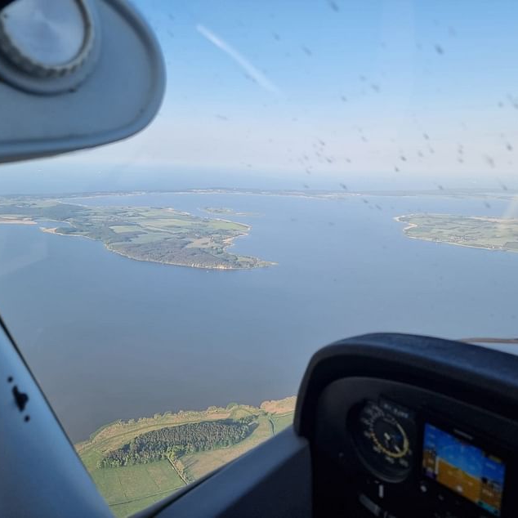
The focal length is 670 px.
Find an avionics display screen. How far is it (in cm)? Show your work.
Location: (463, 468)
Opposite edges: (423, 436), (502, 498)
Span in pixels = sqrt((502 - 423)**2 + (498 - 436)**2) = 100 px
Real span ~ 8.6 cm
Distance from the camera = focal length * real span / span in pixels = 670 * 8.6 / 100 = 57.6 cm
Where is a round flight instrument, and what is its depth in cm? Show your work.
Location: (384, 441)
Opposite edges: (367, 401), (400, 480)
Span in pixels = sqrt((400 - 367)**2 + (480 - 401)**2) = 86 px
Real span ~ 8.2 cm
Distance from the camera = focal length * real span / span in pixels = 670 * 8.2 / 86 = 63.9 cm
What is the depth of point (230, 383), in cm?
76.5
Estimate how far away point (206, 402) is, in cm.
74.2
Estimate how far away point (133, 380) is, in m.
0.731
